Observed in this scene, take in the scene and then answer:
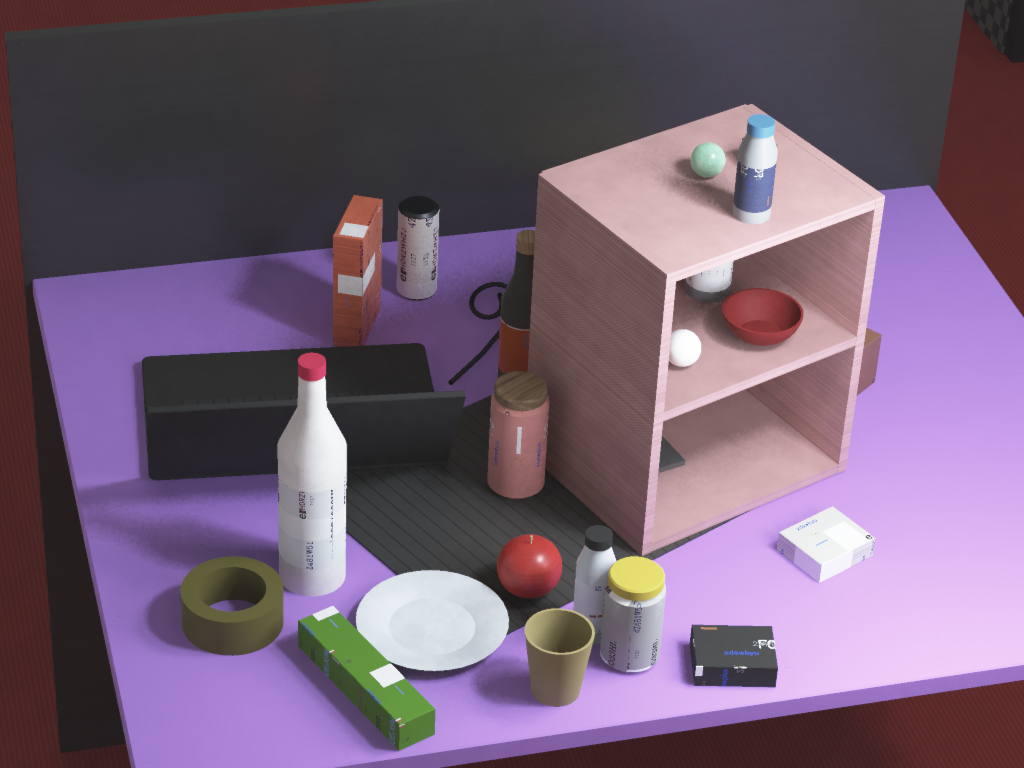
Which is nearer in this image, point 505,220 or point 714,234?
point 714,234

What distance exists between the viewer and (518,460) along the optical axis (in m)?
3.20

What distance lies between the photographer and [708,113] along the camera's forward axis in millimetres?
3701

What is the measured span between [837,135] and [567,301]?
0.80m

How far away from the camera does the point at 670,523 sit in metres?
3.19

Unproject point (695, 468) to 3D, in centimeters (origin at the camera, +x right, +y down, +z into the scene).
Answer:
(22.1, 10.2, 328.3)

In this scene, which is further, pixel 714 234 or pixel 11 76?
pixel 11 76

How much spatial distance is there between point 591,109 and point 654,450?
0.72 metres

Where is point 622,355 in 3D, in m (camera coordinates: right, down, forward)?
(0.124, -0.032, 3.063)

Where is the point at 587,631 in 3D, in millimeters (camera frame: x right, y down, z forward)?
(82, 268, 2944)

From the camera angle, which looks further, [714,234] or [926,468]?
[926,468]

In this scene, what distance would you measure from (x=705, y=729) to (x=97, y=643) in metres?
0.94

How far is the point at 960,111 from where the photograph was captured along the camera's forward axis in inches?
226.53

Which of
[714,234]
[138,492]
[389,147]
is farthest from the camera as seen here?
[389,147]

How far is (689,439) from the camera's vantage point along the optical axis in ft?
10.93

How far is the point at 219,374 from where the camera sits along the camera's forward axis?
340.1 cm

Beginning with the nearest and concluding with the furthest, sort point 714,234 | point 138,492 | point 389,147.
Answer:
1. point 714,234
2. point 138,492
3. point 389,147

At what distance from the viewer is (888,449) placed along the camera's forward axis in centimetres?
335.8

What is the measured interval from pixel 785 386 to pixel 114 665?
0.91 m

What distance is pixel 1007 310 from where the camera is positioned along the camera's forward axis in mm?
3618

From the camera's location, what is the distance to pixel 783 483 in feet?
10.72

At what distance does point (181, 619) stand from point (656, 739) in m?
1.30

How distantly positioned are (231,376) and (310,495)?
0.44 metres
